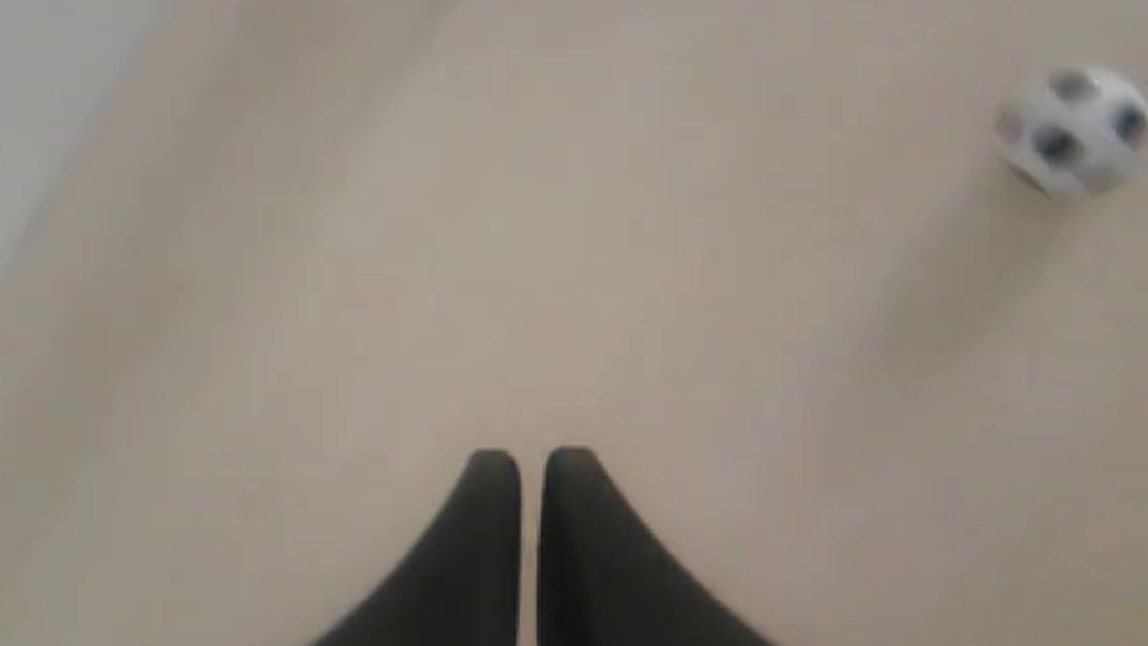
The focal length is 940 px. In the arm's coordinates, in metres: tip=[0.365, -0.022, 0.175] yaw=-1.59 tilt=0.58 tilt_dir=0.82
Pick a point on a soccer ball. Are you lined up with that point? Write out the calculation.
Soccer ball: pixel (1074, 134)
Where the gripper would land: (811, 425)
Gap right in the image ≈ 0.069 m
Gap up in the image ≈ 0.080 m
Image right, in the arm's axes = (cos(yaw), sin(yaw)) = (cos(-1.59), sin(-1.59)) = (-0.019, -1.000)
Image up, in the arm's axes = (-sin(yaw), cos(yaw)) = (1.000, -0.019)
Move = gap right × image right + gap up × image up = 0.069 × (-0.019, -1.000) + 0.080 × (1.000, -0.019) = (0.079, -0.071) m
Target = tip + move = (0.365, -0.022) + (0.079, -0.071) = (0.444, -0.093) m
Length of the move = √(0.079² + (-0.071)²) = 0.106 m
Lined up (within 0.02 m)? 0.106 ≥ 0.02, so no
